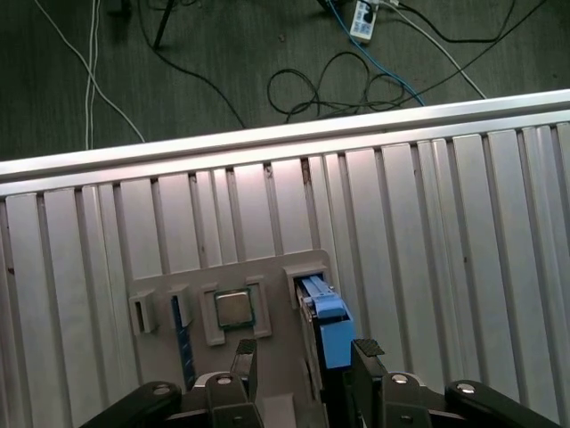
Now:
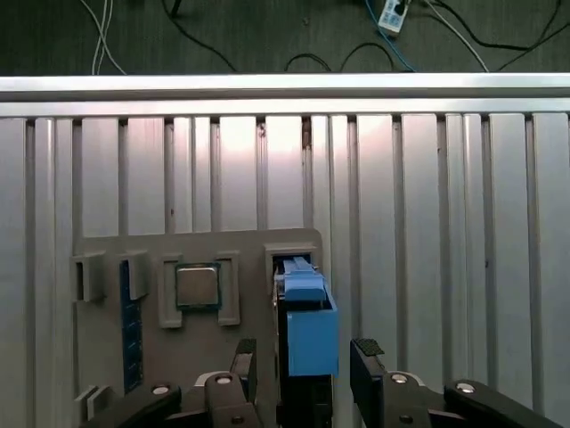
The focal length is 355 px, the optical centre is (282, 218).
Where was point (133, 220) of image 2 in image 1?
[172, 260]
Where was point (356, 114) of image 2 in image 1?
[344, 151]
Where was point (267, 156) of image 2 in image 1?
[276, 193]
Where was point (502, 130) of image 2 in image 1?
[464, 149]
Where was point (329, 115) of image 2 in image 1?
[322, 155]
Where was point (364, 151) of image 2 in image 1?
[354, 180]
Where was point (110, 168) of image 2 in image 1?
[148, 219]
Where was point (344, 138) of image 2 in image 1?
[337, 172]
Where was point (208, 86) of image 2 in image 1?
[221, 143]
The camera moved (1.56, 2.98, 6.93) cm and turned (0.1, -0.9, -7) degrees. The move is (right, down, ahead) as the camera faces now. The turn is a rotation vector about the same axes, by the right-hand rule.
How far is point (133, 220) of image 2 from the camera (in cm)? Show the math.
Match in image 1: (172, 260)
Lens distortion: small
With the camera's turn undone = (172, 260) rotated by (-0.1, 0.9, 7) degrees = (174, 247)
Disparity in x = 174 - 133 = 41 px
Pixels from centre = 174 - 282 = -108 px
Depth = (focal length × move right - pixels from centre × move ahead) / disparity = (355 × 1.56 - (-108) × 6.93) / 41 = (553.8 - (-748.44)) / 41 = 1302.24 / 41 = 31.8 cm
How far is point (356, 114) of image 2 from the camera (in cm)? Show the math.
Match in image 1: (344, 151)
Lens distortion: small
With the camera's turn undone = (344, 151) rotated by (-0.1, 0.9, 7) degrees = (357, 160)
Disparity in y = 160 - 114 = 46 px
Pixels from centre = 160 - 218 = -58 px
Depth = (focal length × move down - pixels from centre × move ahead) / disparity = (355 × 2.98 - (-58) × 6.93) / 46 = (1057.9 - (-401.94)) / 46 = 1459.84 / 46 = 31.7 cm
